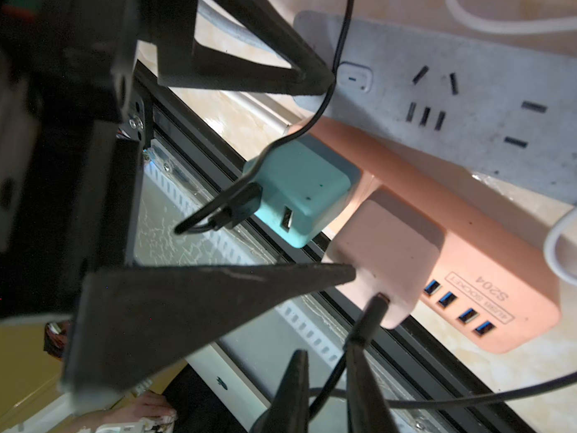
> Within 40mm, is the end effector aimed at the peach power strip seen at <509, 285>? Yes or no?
No.
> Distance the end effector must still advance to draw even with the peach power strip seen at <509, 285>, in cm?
Around 4.0cm to go.
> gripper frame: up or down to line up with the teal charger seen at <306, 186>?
For pointing at the teal charger seen at <306, 186>, the required vertical shift in the gripper's frame is up.
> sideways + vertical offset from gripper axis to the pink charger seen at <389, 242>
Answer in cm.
The in-plane displacement from the gripper axis to the pink charger seen at <389, 242> amounts to 2.6cm to the right and 2.3cm up.
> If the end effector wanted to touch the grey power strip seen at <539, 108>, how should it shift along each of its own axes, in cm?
Shift 7.6cm to the right, 7.3cm up and 4.3cm forward.
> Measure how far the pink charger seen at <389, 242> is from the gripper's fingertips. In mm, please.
About 51mm from the pink charger seen at <389, 242>.
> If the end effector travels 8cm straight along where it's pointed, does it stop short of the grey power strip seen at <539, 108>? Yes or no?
No.
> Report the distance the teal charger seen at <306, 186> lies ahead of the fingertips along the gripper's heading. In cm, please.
5.3cm along the approach axis.
